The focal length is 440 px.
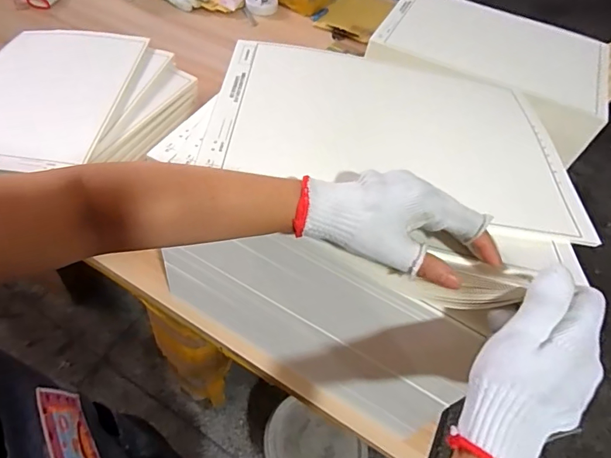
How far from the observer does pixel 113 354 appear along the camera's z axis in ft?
4.59

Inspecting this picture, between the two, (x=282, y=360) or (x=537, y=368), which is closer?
(x=537, y=368)

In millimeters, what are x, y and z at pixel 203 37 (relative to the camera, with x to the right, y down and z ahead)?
(-284, -533, 1159)

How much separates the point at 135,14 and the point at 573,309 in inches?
49.13

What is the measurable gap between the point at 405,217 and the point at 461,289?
0.07 m

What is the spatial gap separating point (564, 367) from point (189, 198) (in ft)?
0.94

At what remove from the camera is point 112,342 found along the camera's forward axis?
1.45m

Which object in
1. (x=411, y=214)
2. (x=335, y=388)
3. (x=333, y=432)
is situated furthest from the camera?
(x=333, y=432)

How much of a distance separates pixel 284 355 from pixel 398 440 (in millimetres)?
178

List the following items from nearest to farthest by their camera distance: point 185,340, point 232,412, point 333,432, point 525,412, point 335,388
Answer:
point 525,412, point 335,388, point 185,340, point 333,432, point 232,412

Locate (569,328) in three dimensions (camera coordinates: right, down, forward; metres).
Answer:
(0.173, 0.065, 0.326)

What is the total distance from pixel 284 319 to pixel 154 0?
1091 millimetres

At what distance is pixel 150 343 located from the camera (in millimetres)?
1442

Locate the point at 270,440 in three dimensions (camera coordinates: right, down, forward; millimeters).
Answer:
(-97, 524, 1145)

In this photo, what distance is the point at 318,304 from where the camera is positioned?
48.3cm

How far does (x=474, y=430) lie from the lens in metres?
0.32

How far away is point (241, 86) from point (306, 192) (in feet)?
0.70

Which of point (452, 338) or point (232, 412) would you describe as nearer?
point (452, 338)

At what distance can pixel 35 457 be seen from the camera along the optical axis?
261 millimetres

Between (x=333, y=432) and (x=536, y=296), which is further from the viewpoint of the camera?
(x=333, y=432)

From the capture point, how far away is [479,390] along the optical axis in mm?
324

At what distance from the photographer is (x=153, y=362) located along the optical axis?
1420mm

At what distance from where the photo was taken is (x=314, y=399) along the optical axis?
2.079 feet
